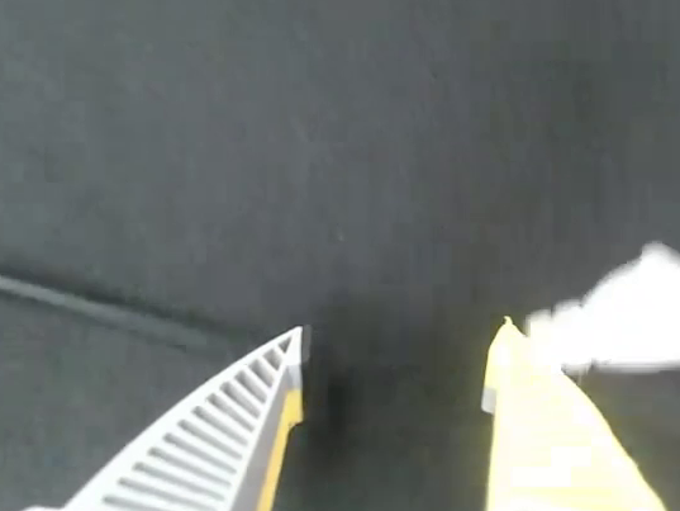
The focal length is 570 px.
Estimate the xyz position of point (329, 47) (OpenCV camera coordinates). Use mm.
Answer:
(-3, -52, 145)

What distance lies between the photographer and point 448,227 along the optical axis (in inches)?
5.77

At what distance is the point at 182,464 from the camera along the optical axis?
8.9 centimetres

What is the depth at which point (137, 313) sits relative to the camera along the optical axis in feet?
0.43

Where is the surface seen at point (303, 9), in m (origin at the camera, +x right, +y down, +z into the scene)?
(-0.009, -0.061, 0.145)

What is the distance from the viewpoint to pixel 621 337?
0.15m

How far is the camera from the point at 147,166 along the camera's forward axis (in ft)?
0.45

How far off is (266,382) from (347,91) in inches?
2.96

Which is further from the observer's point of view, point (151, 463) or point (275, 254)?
point (275, 254)

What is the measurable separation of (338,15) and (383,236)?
5.7cm

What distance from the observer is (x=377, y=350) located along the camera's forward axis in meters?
0.14

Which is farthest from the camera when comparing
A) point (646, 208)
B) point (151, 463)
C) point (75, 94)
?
point (646, 208)

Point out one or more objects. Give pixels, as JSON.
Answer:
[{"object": "black cord", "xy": [70, 303]}]

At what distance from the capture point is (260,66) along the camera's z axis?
14.2 cm

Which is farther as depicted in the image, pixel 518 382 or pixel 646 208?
pixel 646 208

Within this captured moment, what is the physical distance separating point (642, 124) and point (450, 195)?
0.06 m

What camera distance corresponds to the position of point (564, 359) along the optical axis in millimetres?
147

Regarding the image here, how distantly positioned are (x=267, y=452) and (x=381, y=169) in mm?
75
